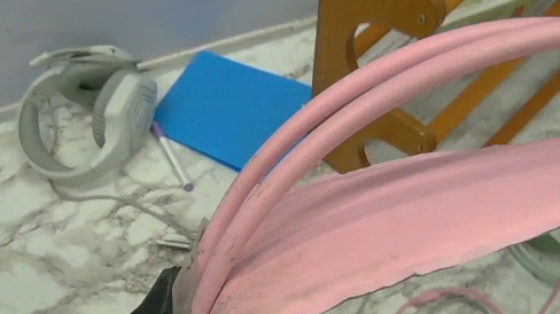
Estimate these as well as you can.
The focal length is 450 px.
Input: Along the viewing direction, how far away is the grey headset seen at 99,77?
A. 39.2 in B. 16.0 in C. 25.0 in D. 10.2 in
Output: C.
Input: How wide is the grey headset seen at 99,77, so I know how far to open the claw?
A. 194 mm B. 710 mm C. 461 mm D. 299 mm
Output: A.
